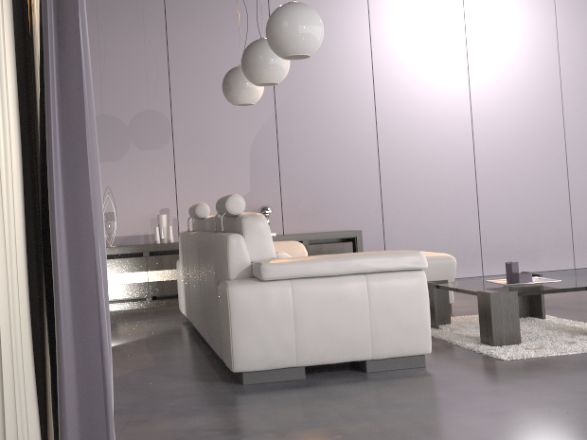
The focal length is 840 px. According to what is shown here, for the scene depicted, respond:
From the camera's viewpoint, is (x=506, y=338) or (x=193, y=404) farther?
(x=506, y=338)

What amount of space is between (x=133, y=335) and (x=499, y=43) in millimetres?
5020

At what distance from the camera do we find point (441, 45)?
841cm

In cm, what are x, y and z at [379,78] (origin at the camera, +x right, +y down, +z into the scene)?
(84, -140, 826)

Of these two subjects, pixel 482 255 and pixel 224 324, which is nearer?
pixel 224 324

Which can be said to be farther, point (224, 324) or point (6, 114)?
point (224, 324)

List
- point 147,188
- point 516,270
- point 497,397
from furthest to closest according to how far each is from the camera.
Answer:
1. point 147,188
2. point 516,270
3. point 497,397

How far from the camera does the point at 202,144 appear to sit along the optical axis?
7881 mm

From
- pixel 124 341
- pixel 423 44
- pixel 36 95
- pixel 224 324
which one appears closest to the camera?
pixel 36 95

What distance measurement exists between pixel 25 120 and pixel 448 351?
2.71 meters

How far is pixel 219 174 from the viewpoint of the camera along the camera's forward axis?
26.0 feet

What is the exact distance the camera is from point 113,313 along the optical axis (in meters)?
7.07

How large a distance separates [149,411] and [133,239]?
456 centimetres

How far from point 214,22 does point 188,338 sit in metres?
3.71

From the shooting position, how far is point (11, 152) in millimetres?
2005

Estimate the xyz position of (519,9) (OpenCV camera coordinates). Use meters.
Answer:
(2.30, -2.14, 8.58)

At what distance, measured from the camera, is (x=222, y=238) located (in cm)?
390

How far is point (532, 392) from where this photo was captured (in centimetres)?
327

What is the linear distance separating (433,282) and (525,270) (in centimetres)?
376

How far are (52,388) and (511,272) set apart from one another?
2872mm

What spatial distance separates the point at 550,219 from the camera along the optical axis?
864 centimetres

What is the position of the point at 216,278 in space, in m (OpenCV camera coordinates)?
(-0.37, 0.28, 3.99)

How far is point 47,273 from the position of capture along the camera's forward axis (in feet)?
8.19
